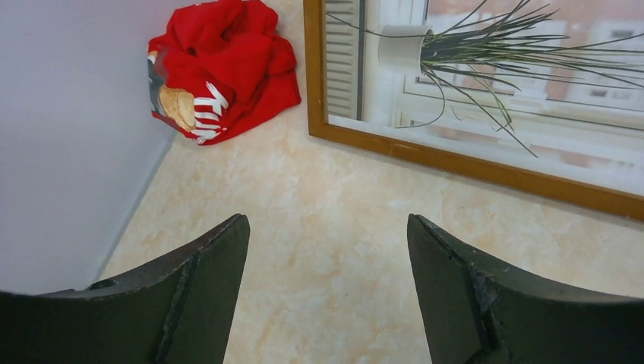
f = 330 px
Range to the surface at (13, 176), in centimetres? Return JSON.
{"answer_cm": 43.3}
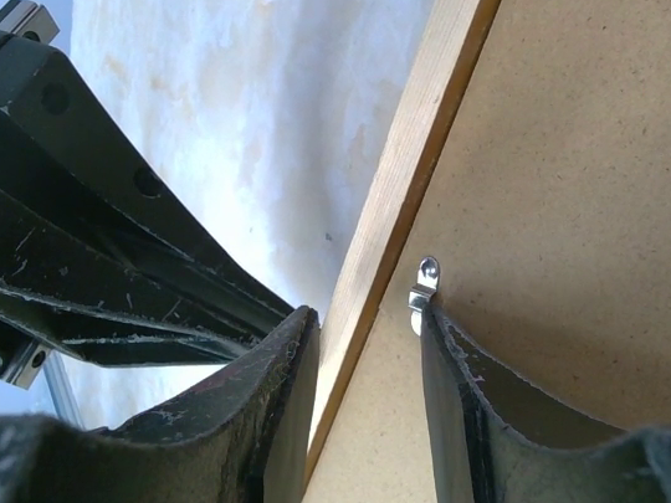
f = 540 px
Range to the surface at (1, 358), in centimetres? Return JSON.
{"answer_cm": 18.2}
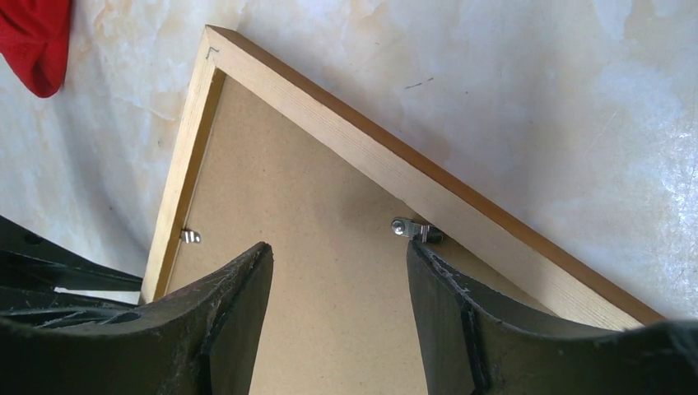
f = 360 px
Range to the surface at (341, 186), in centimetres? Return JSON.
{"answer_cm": 16.9}
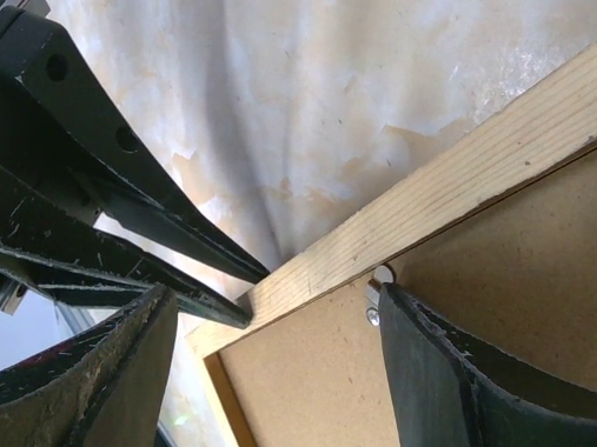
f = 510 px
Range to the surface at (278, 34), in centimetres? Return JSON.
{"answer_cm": 17.9}
